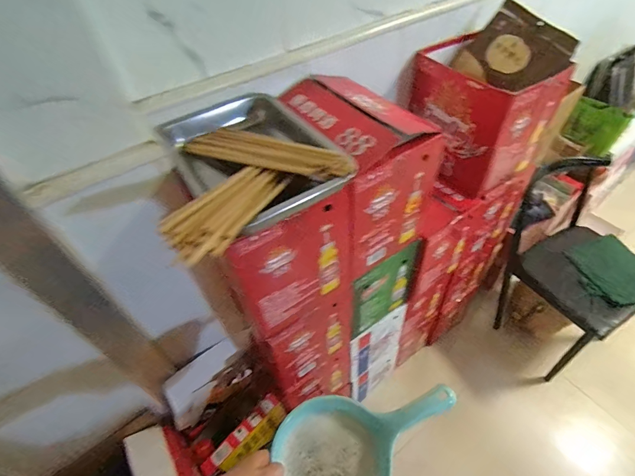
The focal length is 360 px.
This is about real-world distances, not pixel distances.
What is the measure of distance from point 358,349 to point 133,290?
59.8 centimetres

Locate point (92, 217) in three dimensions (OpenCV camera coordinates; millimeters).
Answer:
(-325, -29, 521)

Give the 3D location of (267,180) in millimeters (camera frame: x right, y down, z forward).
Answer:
(-70, -80, 499)

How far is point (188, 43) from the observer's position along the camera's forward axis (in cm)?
59.4

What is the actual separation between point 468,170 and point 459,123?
0.381 feet

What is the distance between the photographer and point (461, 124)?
2.665ft

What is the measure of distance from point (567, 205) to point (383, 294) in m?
1.076

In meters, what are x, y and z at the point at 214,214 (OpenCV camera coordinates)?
(-0.119, -0.027, 0.415)

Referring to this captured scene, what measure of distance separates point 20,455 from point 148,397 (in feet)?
0.722

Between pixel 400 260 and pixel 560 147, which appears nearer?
pixel 400 260

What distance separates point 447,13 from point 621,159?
1.425m

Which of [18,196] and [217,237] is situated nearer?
[217,237]

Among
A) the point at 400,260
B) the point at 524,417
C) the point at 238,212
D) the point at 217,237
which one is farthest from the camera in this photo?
the point at 524,417

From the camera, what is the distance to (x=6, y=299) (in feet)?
1.934

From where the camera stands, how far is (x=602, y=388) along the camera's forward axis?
4.730ft

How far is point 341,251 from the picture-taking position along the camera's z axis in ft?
2.120

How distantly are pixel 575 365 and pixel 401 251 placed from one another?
1.251 meters

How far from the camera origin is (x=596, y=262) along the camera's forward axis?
1184 mm

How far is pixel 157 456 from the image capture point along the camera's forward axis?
86.0 cm

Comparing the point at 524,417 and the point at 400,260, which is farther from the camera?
the point at 524,417

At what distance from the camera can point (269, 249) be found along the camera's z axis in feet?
1.726

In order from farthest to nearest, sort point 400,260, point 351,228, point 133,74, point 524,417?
point 524,417
point 400,260
point 351,228
point 133,74

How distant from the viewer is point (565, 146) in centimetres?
141.2
